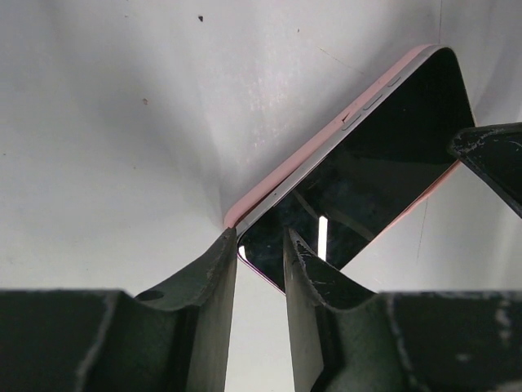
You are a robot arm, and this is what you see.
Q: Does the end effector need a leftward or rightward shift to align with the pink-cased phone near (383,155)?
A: Right.
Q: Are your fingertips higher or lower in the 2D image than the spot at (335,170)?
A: Lower.
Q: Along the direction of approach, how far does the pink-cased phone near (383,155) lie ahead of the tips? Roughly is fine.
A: 4 cm.
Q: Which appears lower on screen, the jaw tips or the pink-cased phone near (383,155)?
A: The jaw tips.
